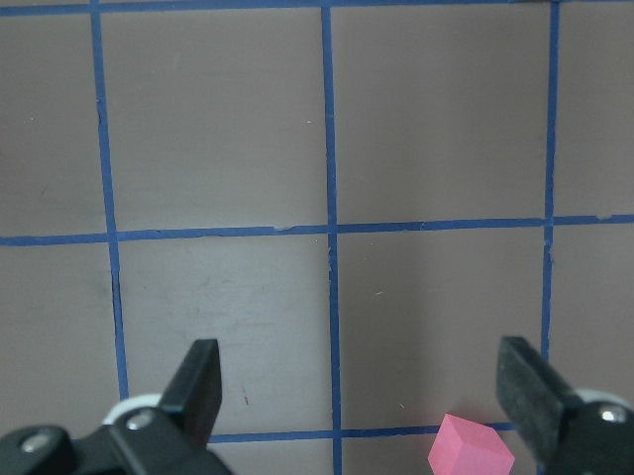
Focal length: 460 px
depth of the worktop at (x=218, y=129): 48.8 cm
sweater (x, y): No sweater in view
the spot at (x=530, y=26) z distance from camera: 48.5 cm
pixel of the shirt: No shirt in this image
